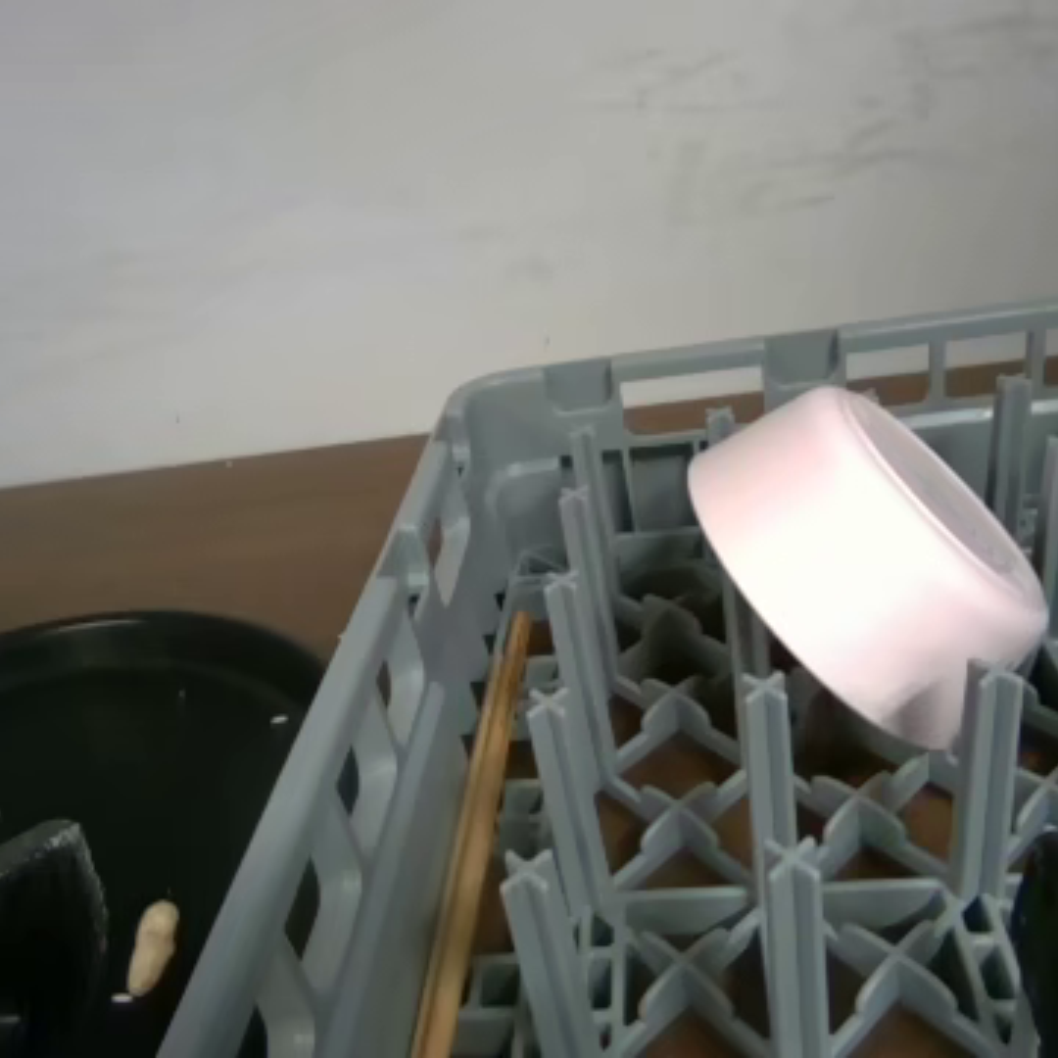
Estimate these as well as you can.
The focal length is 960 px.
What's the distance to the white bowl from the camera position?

about 25.8 centimetres

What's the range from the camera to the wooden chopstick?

about 29.9 centimetres

